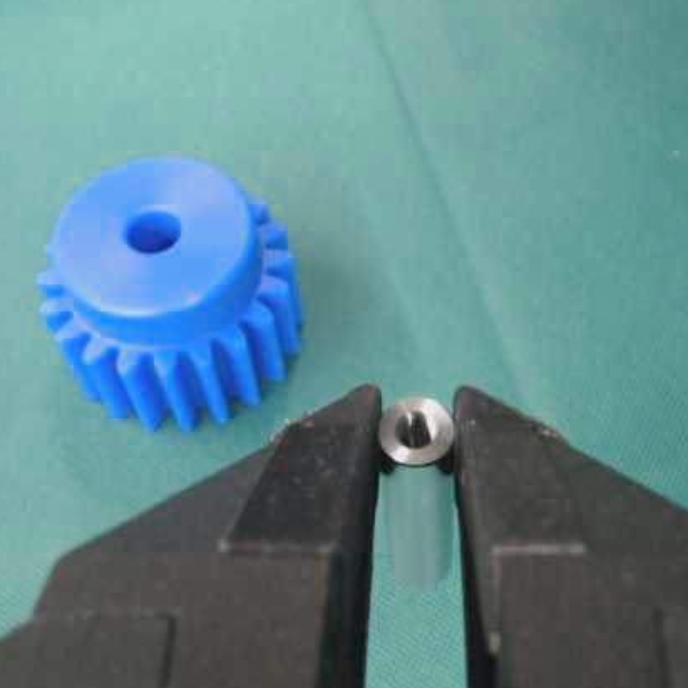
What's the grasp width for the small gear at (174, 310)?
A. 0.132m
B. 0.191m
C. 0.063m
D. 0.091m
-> C
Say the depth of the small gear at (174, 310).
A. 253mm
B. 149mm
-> A
